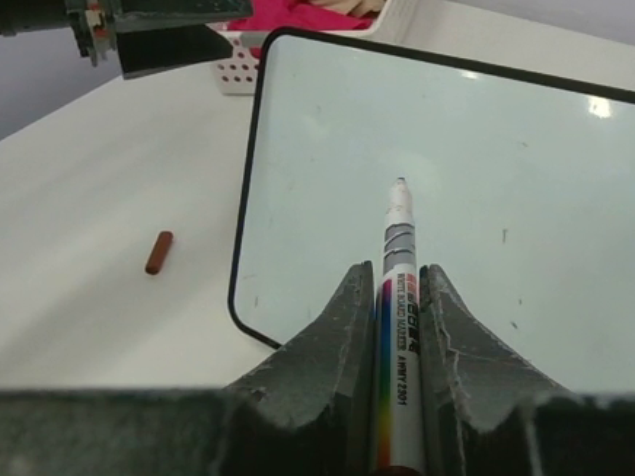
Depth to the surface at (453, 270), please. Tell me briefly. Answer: From where the picture was taken, the surface at (453, 270) is about 32.6 cm away.
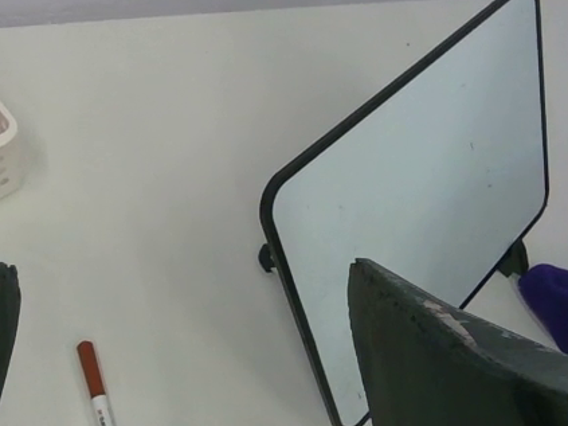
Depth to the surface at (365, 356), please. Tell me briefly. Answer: From where the picture was taken, the surface at (365, 356) is about 13.8 cm away.
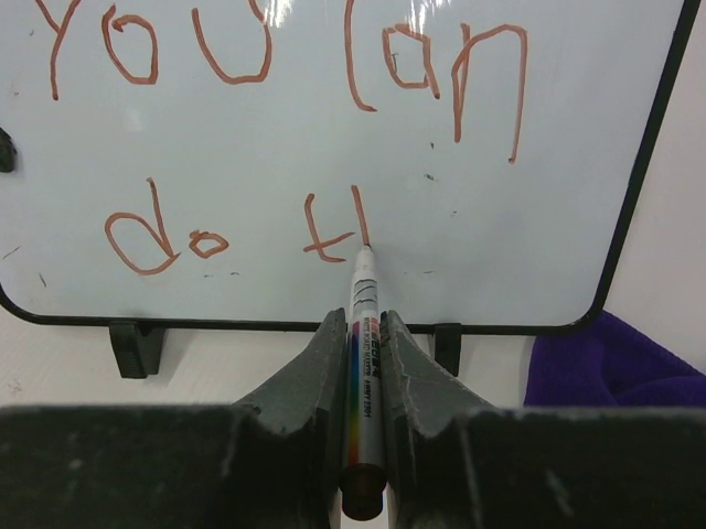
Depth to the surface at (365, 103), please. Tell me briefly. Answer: From where the picture was taken, the surface at (365, 103) is about 18.3 cm away.
